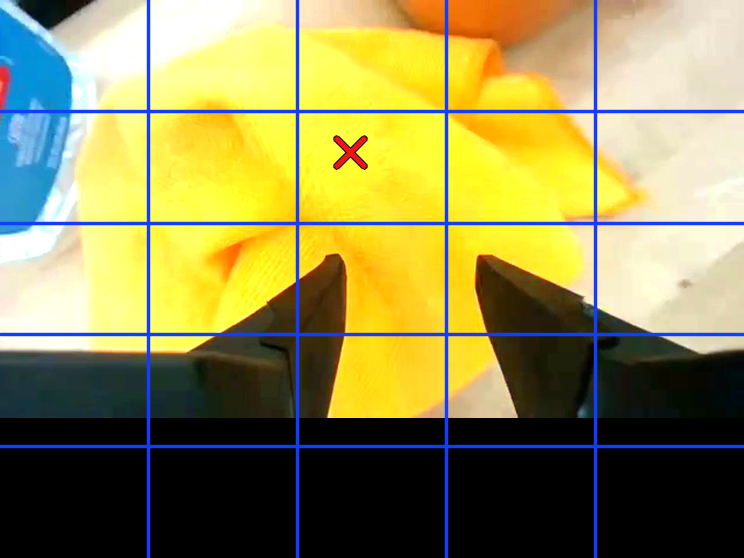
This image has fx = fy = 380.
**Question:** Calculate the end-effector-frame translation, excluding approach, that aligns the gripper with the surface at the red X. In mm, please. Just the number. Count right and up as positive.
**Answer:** -18, 31

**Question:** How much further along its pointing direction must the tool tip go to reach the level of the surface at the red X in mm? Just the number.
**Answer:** 28

